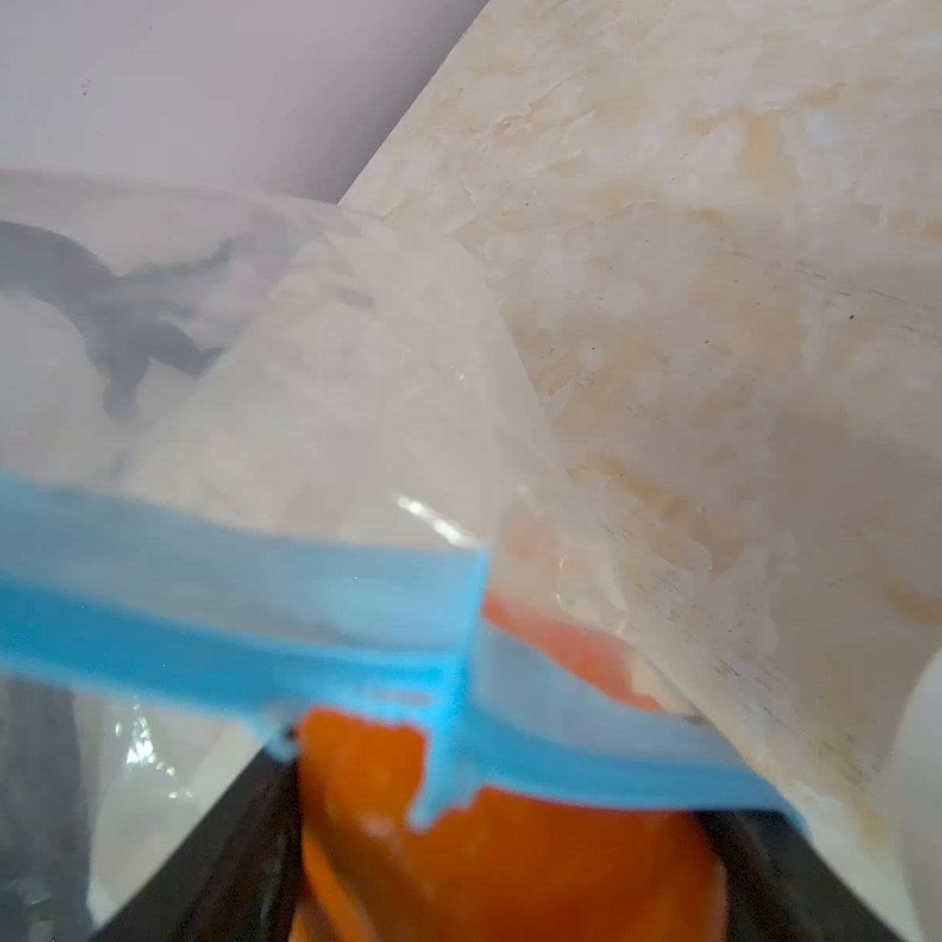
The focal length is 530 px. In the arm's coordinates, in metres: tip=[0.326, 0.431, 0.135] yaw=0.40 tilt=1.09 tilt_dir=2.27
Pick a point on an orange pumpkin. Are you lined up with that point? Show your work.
Orange pumpkin: at (494, 849)
Spot straight below the gripper: (484, 749)
Error right in the image ~ 0.012 m
Error up in the image ~ -0.013 m
Image right, in the arm's axes = (cos(yaw), sin(yaw)) = (cos(0.40), sin(0.40)) = (0.921, 0.389)
Image up, in the arm's axes = (-sin(yaw), cos(yaw)) = (-0.389, 0.921)
Move = error right * image right + error up * image up = 0.012 * (0.921, 0.389) + (-0.013) * (-0.389, 0.921) = (0.016, -0.007) m
Target = tip + move = (0.326, 0.431) + (0.016, -0.007) = (0.342, 0.424) m
Length of the move = sqrt(0.016**2 + (-0.007)**2) = 0.017 m
Lined up (within 0.02 m)? 0.017 < 0.02, so yes
